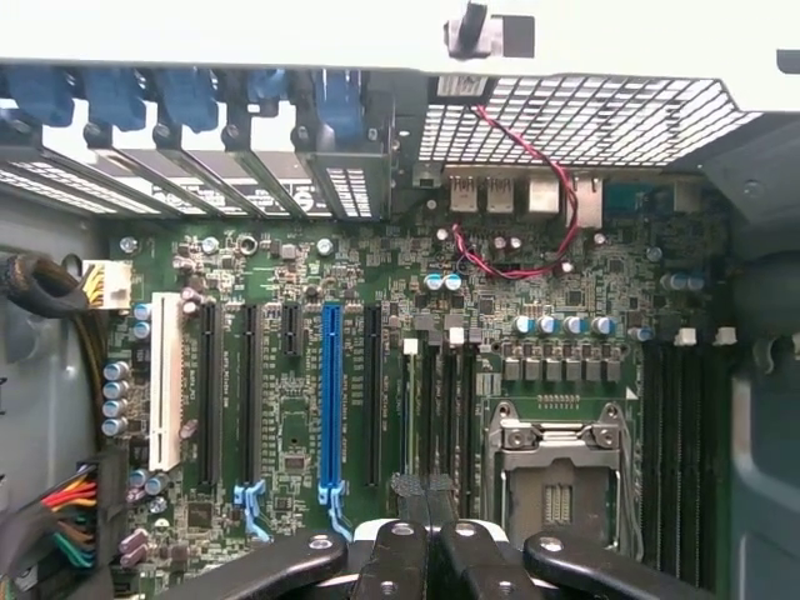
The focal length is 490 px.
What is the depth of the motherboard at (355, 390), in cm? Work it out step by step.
True size ≈ 27.2 cm
Opposite edges: (109, 411), (643, 367)
Size in pixels = √((643 - 109)² + (411 - 367)²) = 536 px
Depth = focal length × true size / size in pixels = 490 × 27.2 / 536 = 24.9 cm
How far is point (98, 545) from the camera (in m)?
0.23
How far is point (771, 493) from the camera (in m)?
0.23
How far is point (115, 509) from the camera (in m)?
0.23
